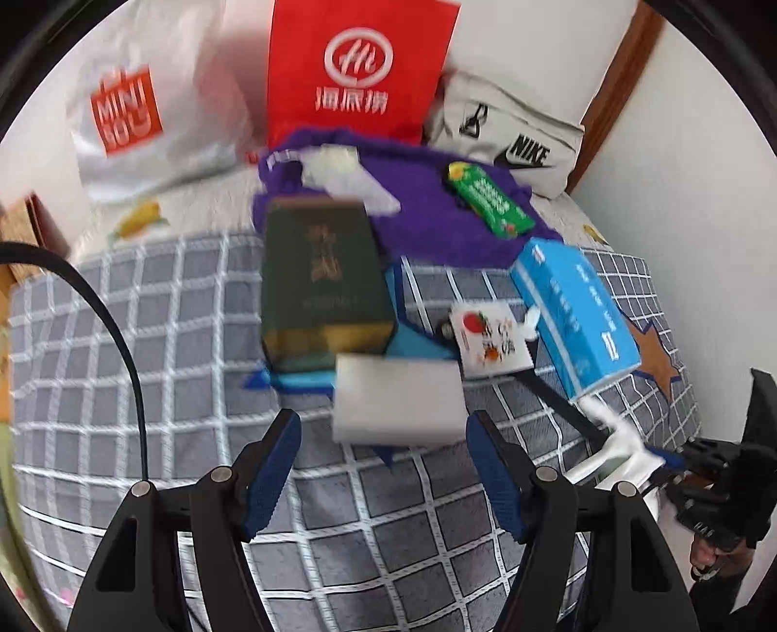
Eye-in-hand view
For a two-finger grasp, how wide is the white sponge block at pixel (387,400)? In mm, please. approx. 55 millimetres
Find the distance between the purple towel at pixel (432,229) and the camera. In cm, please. approx. 26.2 centimetres
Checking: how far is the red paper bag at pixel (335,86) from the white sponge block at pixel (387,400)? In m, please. approx. 0.383 metres
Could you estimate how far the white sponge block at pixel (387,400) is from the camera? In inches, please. approx. 6.9 inches
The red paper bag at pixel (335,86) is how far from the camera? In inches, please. approx. 11.1 inches
